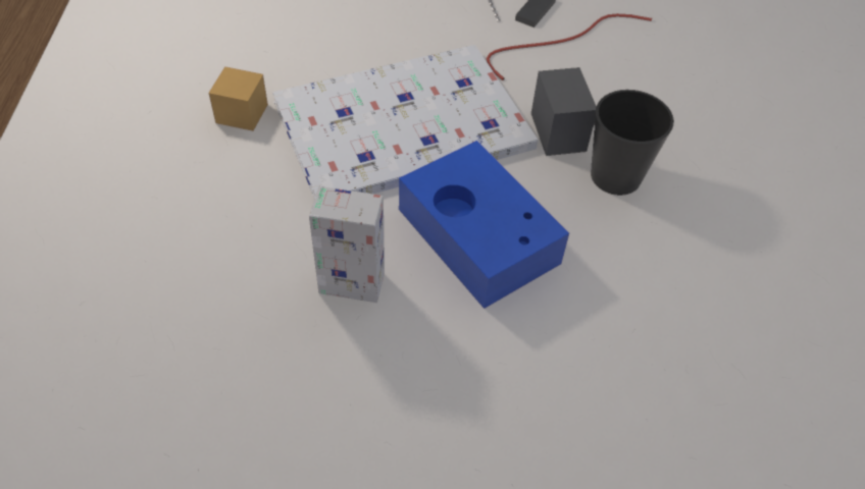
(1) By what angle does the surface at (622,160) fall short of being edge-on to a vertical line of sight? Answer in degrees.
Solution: 8 degrees
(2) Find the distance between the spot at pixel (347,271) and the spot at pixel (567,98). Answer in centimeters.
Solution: 30.4 centimeters
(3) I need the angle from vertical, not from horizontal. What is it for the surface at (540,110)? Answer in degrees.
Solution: 0 degrees
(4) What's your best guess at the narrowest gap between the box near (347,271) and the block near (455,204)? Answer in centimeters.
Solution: 5.5 centimeters
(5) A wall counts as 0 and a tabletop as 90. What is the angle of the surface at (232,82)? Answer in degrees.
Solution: 90 degrees
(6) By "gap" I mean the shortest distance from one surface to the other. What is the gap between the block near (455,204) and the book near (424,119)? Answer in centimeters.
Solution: 0.8 centimeters
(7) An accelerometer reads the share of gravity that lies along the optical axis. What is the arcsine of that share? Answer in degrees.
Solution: 52 degrees
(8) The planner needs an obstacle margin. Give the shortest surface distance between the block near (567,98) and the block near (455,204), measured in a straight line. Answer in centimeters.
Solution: 8.0 centimeters
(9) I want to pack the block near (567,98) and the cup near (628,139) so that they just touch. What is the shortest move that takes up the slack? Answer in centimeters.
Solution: 0.9 centimeters
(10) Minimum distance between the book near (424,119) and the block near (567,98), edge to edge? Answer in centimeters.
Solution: 0.7 centimeters
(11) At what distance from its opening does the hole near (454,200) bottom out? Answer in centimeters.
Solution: 2.0 centimeters
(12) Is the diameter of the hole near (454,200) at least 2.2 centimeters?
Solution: yes
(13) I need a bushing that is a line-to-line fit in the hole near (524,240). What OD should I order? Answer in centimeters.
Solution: 1.0 centimeters
